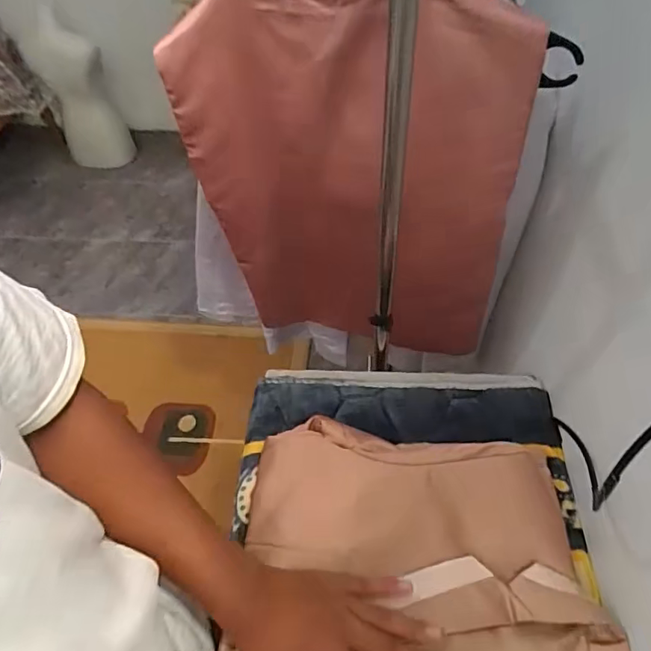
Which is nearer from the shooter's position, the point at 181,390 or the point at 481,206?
the point at 481,206

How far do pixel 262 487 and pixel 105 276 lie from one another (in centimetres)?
189.1

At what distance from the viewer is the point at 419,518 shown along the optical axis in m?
0.54

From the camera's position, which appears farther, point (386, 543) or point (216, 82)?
point (216, 82)

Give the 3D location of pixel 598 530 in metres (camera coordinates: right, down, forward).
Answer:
(0.321, 0.239, 0.565)

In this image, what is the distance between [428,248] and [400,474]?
0.32 metres

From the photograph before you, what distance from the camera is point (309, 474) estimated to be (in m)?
0.57

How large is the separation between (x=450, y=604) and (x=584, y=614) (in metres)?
0.13

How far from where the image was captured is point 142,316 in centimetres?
193.7

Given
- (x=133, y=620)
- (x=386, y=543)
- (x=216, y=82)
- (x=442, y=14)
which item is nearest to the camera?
(x=133, y=620)

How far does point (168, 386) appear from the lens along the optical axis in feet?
6.34

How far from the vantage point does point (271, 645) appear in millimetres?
451

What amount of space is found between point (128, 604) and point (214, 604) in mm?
135

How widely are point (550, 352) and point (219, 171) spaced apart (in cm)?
62.2

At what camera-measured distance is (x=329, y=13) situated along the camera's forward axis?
1.613 feet

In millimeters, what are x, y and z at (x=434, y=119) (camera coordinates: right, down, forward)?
(124, -233, 527)

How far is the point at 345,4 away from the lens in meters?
0.48

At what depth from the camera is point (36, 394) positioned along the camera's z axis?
379mm

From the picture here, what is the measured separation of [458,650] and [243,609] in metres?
0.21

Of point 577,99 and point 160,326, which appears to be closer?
point 577,99

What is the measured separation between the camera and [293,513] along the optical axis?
55.7cm

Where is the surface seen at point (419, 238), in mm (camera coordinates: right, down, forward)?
(137, -126, 687)

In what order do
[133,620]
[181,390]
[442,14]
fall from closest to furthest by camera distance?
[133,620]
[442,14]
[181,390]
